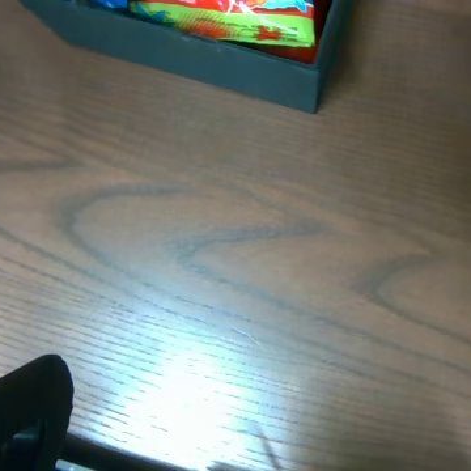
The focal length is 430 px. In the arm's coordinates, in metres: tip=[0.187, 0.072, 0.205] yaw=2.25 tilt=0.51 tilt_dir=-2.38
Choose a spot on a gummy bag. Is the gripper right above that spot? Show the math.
Gummy bag: at (262, 21)
Going straight down, the gripper lands at: (290, 306)
Offset right in the picture ≈ -0.014 m
Offset up in the picture ≈ 0.163 m
Picture right, in the arm's axes = (cos(yaw), sin(yaw)) = (cos(2.25), sin(2.25)) = (-0.628, 0.778)
Picture up, in the arm's axes = (-sin(yaw), cos(yaw)) = (-0.778, -0.628)
Move = offset right × picture right + offset up × picture up = -0.014 × (-0.628, 0.778) + 0.163 × (-0.778, -0.628) = (-0.118, -0.113) m
Goal = tip + move = (0.187, 0.072) + (-0.118, -0.113) = (0.069, -0.041) m
Distance to move = √((-0.118)² + (-0.113)²) = 0.163 m
Lined up (within 0.02 m)? 0.163 ≥ 0.02, so no
